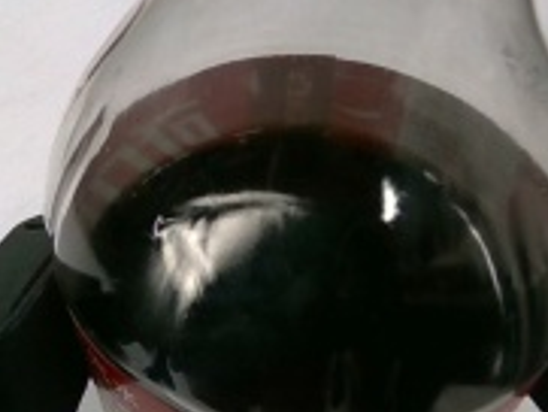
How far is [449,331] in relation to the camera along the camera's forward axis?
6.7 cm

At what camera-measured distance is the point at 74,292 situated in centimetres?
7.7

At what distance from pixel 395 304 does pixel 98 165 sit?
0.119 feet

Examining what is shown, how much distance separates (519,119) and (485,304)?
0.019m

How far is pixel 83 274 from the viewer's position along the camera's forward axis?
0.075 metres

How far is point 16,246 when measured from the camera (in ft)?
0.300

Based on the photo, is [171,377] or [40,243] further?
[40,243]

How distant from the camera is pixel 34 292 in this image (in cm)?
8.1

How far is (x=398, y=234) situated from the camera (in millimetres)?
66

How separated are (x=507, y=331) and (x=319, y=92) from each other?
0.032m

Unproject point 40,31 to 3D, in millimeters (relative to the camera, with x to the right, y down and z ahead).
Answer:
(-107, -80, 304)

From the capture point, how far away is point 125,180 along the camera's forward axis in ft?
0.236

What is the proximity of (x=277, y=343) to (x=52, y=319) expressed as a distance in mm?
36

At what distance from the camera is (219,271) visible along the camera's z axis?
66mm

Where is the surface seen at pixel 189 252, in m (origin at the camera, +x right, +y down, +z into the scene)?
(-0.009, 0.005, 0.067)

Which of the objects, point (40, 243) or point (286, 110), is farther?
point (40, 243)

